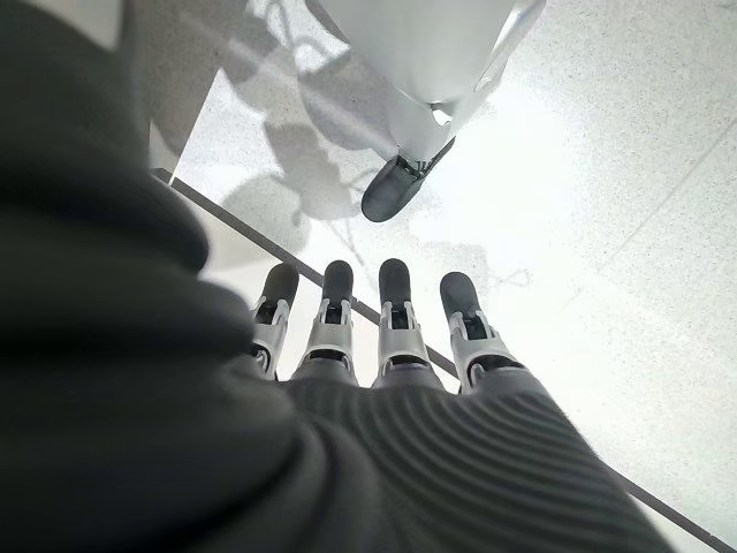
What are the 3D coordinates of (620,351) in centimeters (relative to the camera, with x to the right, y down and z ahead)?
(43.0, 11.2, 52.3)

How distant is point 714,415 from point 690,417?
0.035m

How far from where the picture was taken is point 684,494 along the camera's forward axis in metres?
0.552

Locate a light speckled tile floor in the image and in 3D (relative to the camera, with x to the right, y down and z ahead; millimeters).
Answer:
(600, 186), at (364, -129, 477)

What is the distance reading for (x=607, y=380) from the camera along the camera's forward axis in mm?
539

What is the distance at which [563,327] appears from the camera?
21.00 inches

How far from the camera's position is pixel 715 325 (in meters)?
0.482

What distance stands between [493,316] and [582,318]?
12.6 cm

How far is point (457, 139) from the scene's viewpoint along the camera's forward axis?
0.500 m

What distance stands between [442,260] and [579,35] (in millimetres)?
352

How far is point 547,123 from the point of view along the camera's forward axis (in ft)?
1.555

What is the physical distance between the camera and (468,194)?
1.690 ft

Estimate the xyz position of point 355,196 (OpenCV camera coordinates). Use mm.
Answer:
(26, -133, 551)

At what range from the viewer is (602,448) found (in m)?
0.565

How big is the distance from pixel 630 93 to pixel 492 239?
0.839 feet
